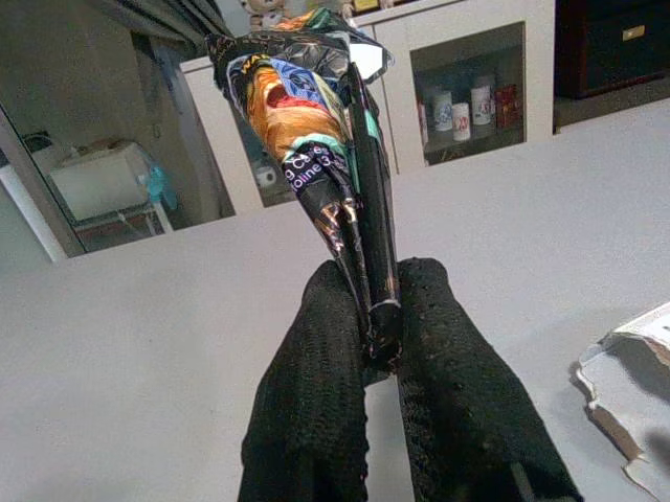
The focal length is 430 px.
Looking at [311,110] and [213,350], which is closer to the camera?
[311,110]

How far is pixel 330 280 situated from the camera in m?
0.09

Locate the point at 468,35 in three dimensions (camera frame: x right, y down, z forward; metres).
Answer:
(0.248, -0.406, 0.807)

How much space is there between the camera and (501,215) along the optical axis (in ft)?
1.21

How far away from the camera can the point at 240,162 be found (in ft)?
2.78

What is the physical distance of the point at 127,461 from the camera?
23.3 centimetres

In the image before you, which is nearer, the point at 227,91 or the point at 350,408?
the point at 350,408

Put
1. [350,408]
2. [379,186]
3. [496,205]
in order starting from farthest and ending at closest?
1. [496,205]
2. [379,186]
3. [350,408]

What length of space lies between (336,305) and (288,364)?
0.02 metres

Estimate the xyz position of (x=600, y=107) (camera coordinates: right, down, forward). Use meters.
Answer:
(0.563, -0.303, 0.907)

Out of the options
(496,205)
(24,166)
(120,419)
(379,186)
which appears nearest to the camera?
(379,186)

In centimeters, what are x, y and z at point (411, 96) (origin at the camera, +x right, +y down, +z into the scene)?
(14.6, -30.0, 84.0)

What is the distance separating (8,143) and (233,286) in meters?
1.09

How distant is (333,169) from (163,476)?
205 mm

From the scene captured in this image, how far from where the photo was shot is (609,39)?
34.31 inches

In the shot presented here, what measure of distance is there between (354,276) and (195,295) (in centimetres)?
32.1

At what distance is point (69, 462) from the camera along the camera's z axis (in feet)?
0.80

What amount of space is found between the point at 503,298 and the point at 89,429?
10.75 inches

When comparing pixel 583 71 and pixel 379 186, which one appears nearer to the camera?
pixel 379 186

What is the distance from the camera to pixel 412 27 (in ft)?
2.57

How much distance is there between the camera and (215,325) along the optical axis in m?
0.33

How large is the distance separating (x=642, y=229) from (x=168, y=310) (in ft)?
1.24

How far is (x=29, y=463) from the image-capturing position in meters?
0.25
